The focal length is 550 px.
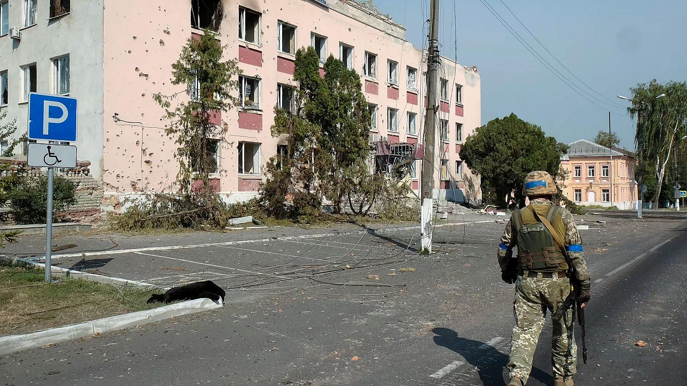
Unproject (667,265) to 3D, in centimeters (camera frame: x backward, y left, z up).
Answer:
(-1328, -782, -176)

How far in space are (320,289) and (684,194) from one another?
76.0 metres

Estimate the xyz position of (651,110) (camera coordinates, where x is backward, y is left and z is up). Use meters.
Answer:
(-63.43, -35.52, 9.56)

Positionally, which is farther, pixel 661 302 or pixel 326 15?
pixel 326 15

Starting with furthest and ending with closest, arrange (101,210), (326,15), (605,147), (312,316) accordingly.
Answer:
1. (605,147)
2. (326,15)
3. (101,210)
4. (312,316)

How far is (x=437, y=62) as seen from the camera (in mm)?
14737

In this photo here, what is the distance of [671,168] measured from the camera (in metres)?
78.3

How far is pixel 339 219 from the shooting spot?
2421 centimetres

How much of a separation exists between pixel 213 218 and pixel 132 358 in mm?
14597

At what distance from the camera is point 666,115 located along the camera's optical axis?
64.5 metres

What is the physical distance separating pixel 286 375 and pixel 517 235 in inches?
94.3

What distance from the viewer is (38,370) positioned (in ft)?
16.8

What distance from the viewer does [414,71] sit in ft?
124

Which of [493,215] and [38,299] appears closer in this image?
[38,299]

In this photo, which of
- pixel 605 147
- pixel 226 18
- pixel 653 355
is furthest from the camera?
pixel 605 147

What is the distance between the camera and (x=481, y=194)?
43517 millimetres

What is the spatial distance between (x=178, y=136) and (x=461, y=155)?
2560cm

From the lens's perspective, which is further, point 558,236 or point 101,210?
point 101,210

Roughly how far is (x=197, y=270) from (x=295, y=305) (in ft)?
11.6

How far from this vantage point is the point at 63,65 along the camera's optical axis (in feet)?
71.0

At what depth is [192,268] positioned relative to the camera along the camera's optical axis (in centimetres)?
1110

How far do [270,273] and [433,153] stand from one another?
6.04 meters

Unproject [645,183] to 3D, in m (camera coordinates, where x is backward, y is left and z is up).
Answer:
(-70.60, -38.83, 1.17)
